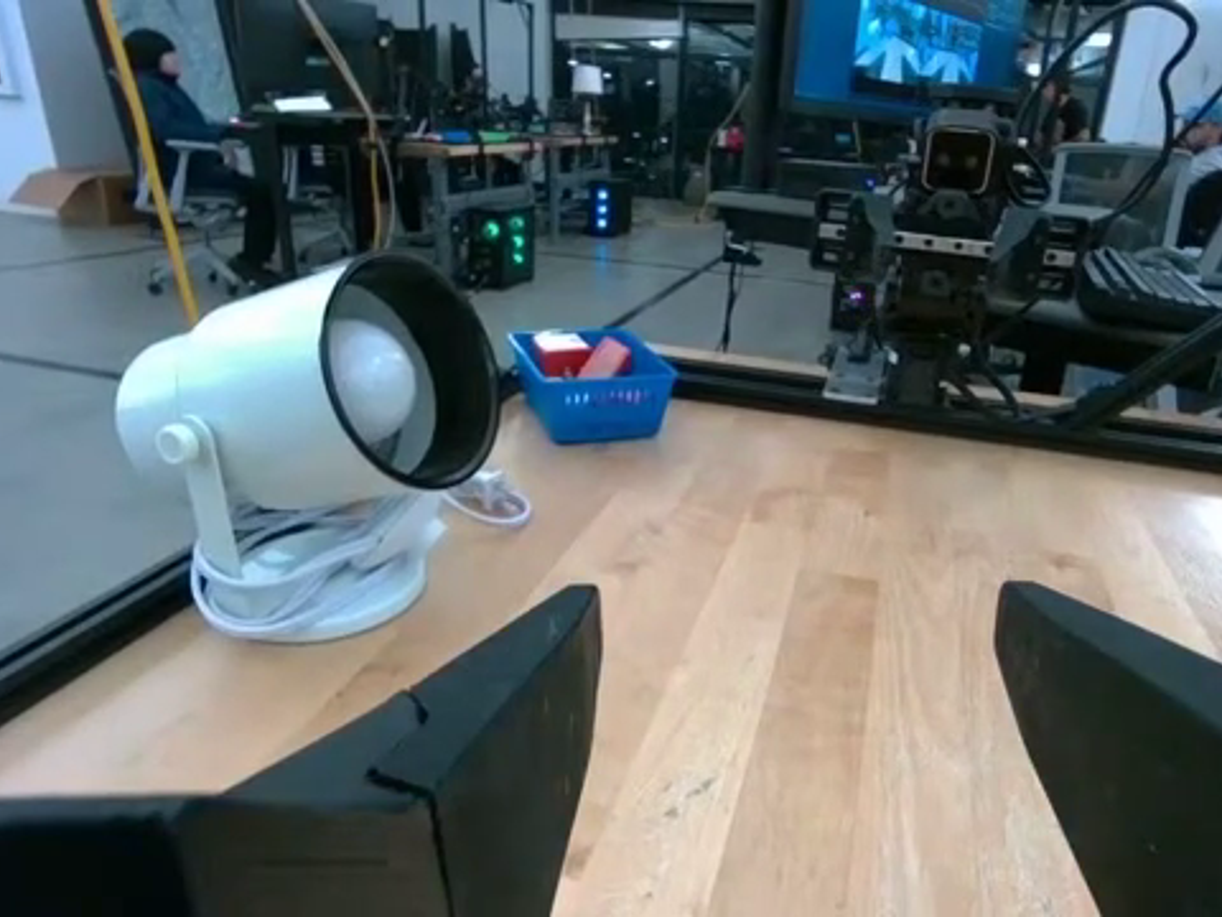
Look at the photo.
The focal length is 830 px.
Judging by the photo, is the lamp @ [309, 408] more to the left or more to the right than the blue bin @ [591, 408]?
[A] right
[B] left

B

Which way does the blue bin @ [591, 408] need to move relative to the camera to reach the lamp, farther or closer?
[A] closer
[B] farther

A

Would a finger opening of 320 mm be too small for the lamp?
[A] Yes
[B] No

B

